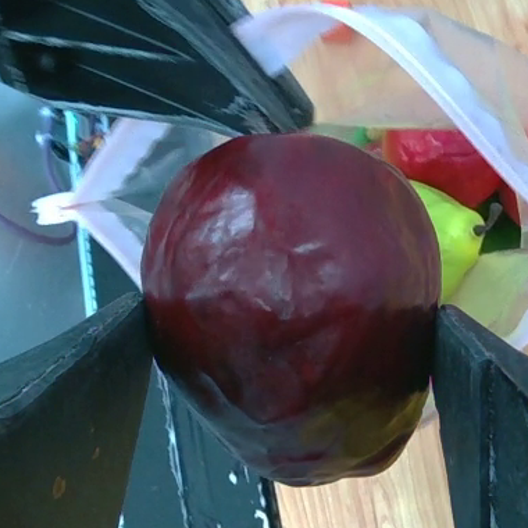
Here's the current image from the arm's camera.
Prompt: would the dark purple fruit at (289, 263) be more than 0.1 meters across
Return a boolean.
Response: False

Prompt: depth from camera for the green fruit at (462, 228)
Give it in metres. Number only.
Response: 0.281

